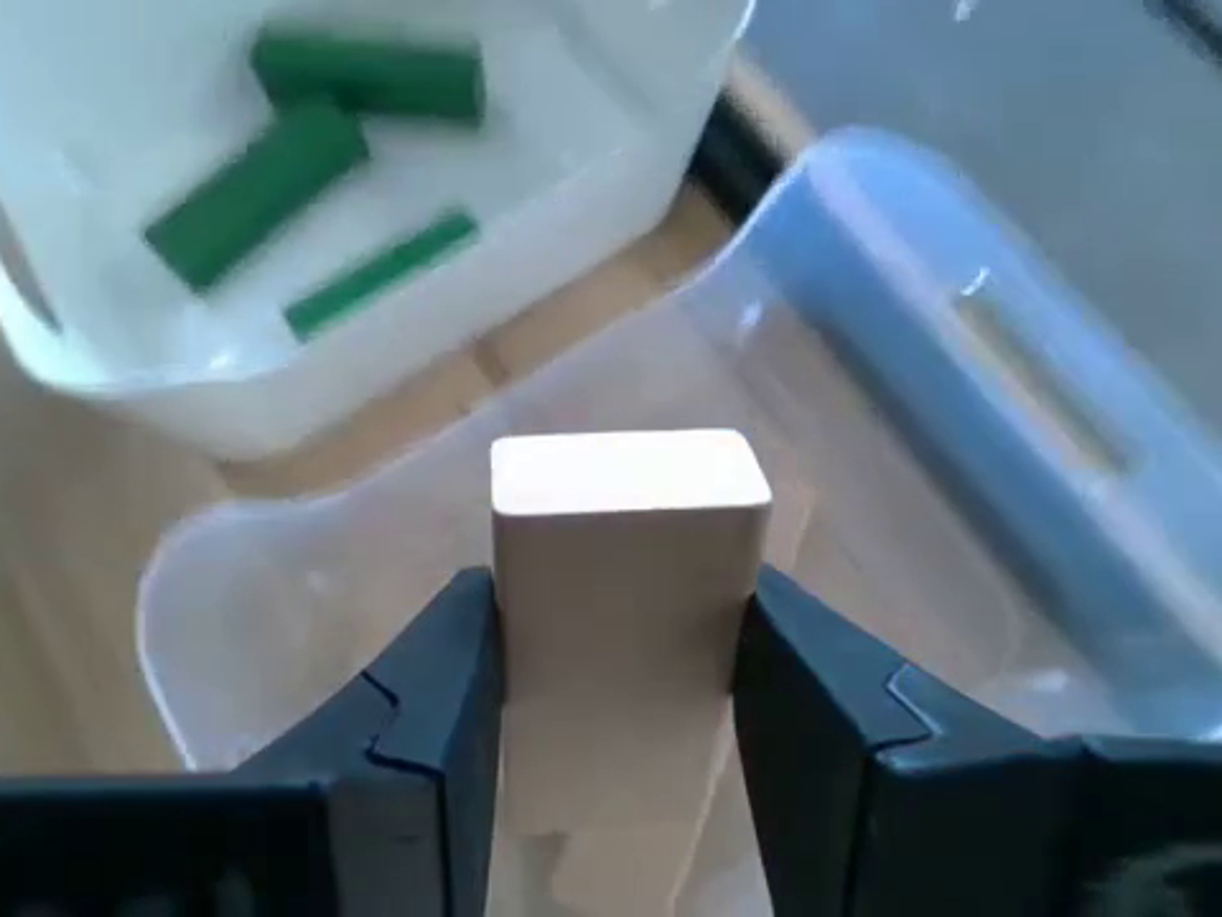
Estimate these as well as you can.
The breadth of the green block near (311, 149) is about 1 inch.
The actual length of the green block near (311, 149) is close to 3 inches.
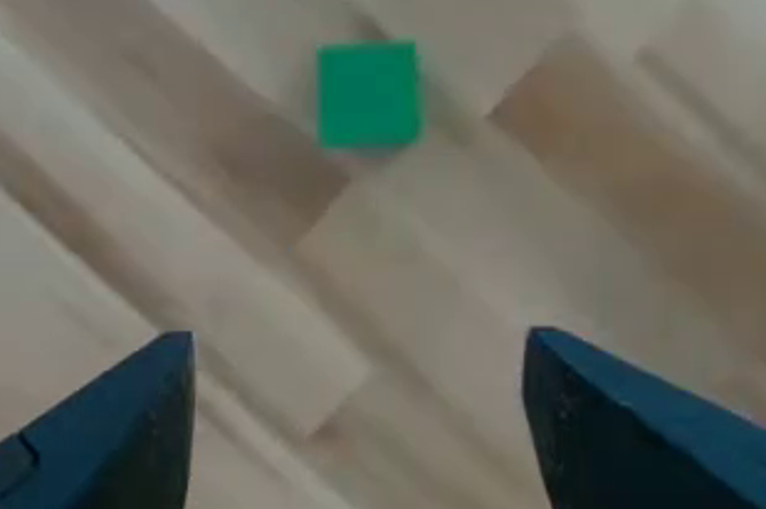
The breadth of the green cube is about 1 inch.
